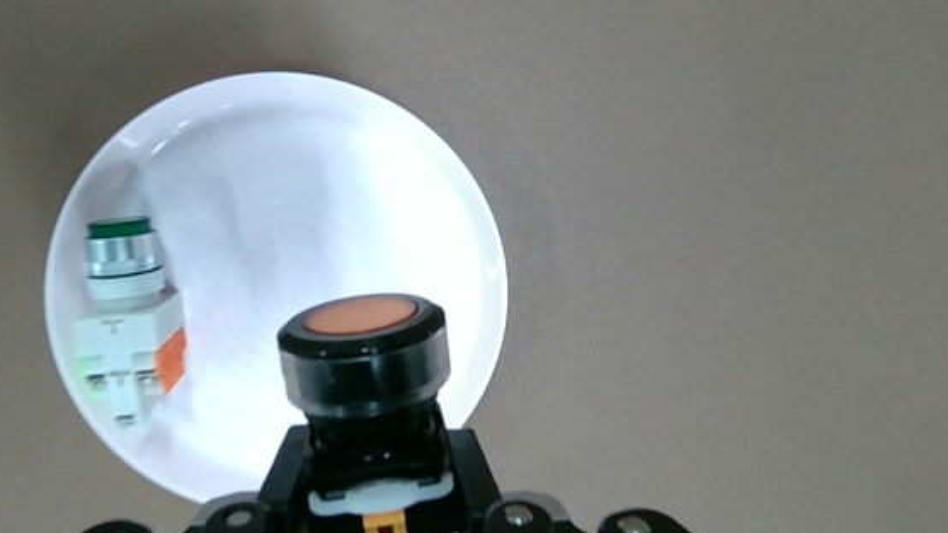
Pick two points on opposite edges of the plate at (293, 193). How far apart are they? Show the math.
Physical span ≈ 18.1 cm
Edges: (51, 342), (487, 206)
Span in pixels = sqrt((487 - 51)^2 + (342 - 206)^2) = 457 px
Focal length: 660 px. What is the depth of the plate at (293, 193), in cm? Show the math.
Depth = focal length * physical span / span in pixels = 660 * 18.1 / 457 = 26.1 cm
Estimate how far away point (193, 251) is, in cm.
27.5
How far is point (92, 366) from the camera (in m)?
0.25
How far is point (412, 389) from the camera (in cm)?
12.8
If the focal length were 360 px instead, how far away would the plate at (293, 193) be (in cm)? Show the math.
Depth = focal length * physical span / span in pixels = 360 * 18.1 / 457 = 14.3 cm
